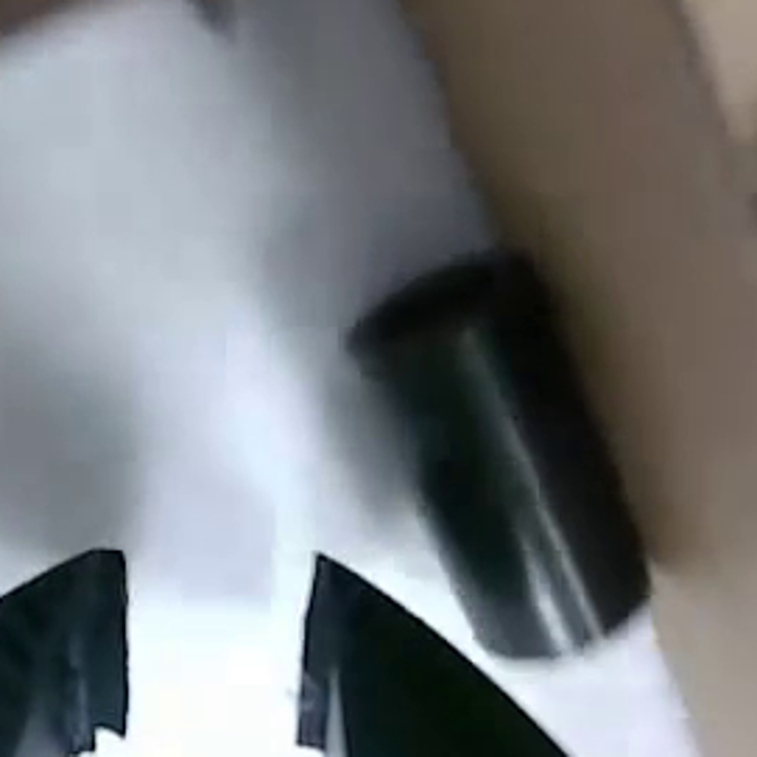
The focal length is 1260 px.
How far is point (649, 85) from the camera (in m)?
0.08
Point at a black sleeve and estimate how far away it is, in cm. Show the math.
Pixel: (504, 456)
Endpoints: (429, 271), (577, 648)
Apparent span = sqrt((577 - 429)^2 + (648 - 271)^2) = 405 px
Actual span ≈ 3.8 cm
Distance = focal length * actual span / apparent span = 1260 * 3.8 / 405 = 11.8 cm
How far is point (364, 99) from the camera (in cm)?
11.5
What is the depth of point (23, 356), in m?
0.12
